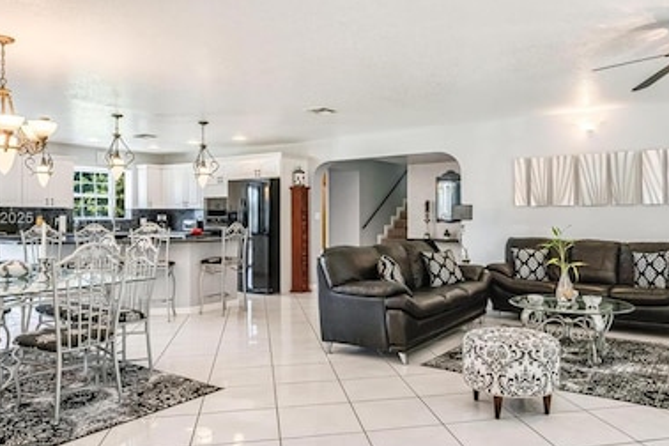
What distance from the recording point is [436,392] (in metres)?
3.68

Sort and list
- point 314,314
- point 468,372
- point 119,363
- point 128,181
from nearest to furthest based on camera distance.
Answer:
point 468,372
point 119,363
point 314,314
point 128,181

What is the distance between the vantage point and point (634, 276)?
5.51m

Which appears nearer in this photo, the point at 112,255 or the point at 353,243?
the point at 112,255

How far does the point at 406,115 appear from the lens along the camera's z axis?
6552 millimetres

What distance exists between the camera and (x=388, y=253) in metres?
5.46

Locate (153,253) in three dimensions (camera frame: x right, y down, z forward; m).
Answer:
(-1.45, 0.25, 4.35)

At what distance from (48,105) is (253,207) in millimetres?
3330

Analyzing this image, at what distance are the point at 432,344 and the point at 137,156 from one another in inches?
304

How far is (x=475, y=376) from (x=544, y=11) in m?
2.36

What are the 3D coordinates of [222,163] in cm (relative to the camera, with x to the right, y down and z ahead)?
(-195, -105, 938)

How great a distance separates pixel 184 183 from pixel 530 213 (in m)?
6.44

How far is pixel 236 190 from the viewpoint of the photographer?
8.92 m

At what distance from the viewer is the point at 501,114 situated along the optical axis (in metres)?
6.44

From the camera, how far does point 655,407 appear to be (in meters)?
3.24

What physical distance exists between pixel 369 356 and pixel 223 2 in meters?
3.11

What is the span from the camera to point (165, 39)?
12.5 ft

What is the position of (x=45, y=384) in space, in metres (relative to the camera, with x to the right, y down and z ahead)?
(-2.12, 1.20, 4.04)

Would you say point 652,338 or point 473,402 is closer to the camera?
point 473,402

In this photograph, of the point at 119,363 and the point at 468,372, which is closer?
the point at 468,372

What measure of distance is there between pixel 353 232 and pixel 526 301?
20.7 feet

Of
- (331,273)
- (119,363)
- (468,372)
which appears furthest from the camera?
(331,273)

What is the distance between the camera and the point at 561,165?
6406 millimetres
